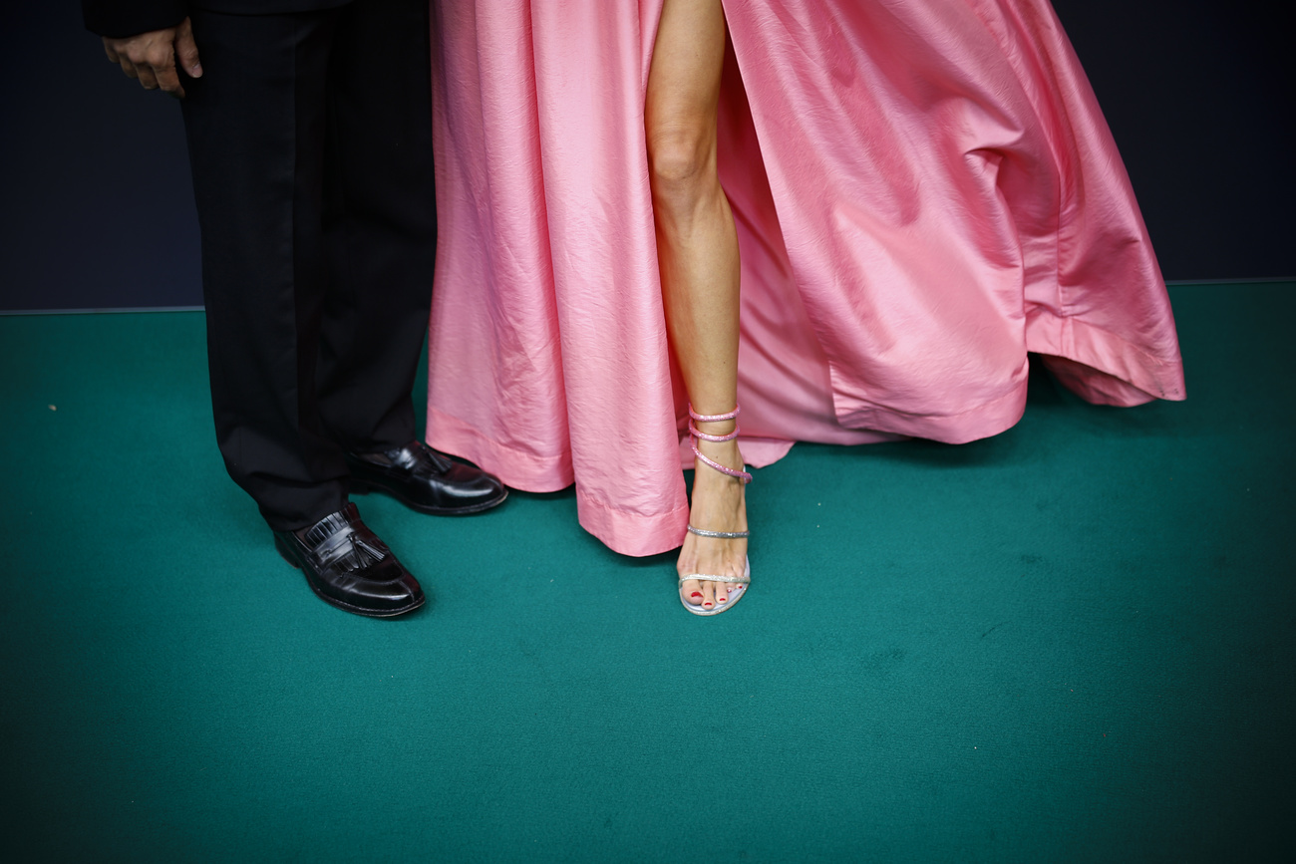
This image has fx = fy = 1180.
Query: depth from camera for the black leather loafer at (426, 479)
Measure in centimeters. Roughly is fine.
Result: Estimated at 170 cm.
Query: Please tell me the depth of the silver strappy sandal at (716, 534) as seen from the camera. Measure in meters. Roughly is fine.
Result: The silver strappy sandal at (716, 534) sits about 1.56 m away.
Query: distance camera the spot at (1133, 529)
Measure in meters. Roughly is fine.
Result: 1.65 m or so.
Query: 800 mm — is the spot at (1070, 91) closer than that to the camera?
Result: no
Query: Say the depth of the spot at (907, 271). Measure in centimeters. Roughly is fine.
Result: 169 cm or so.
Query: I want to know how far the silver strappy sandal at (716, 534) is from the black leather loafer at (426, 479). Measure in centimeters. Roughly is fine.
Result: Around 44 cm, point to point.
